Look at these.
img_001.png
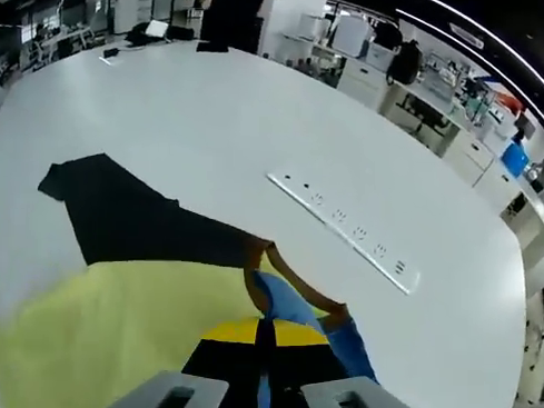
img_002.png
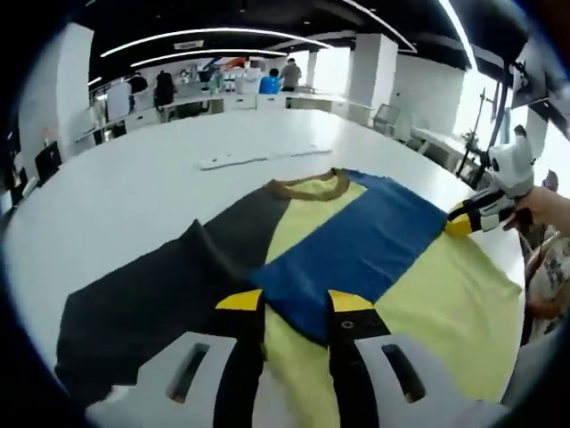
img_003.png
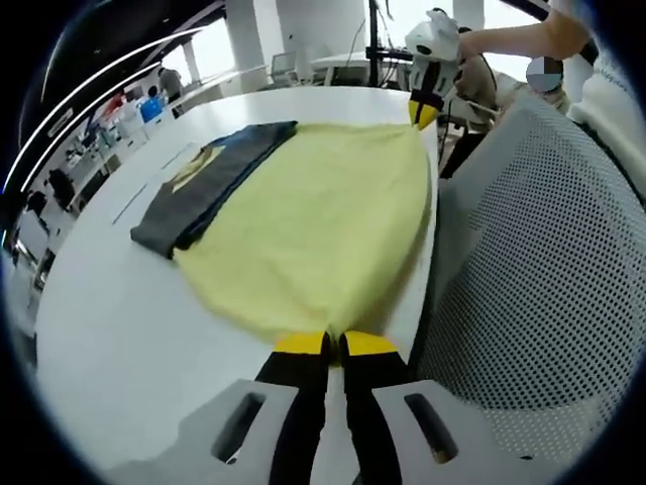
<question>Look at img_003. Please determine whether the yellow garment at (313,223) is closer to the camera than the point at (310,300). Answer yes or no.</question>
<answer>No.</answer>
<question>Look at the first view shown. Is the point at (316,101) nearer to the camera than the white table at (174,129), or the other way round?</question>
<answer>The white table at (174,129), by the look of it.</answer>
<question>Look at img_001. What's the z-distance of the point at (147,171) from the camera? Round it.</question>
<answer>Approximately 33 centimetres.</answer>
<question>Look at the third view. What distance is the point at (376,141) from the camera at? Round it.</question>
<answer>It's 31 centimetres away.</answer>
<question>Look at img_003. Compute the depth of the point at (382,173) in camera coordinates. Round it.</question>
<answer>Close to 26 centimetres.</answer>
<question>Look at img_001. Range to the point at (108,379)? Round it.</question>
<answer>That's 14 centimetres.</answer>
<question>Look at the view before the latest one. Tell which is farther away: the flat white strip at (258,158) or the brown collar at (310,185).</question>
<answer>The flat white strip, by depth.</answer>
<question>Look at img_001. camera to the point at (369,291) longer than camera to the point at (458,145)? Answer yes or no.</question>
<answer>No.</answer>
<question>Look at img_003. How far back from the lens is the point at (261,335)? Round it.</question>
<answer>Around 15 centimetres.</answer>
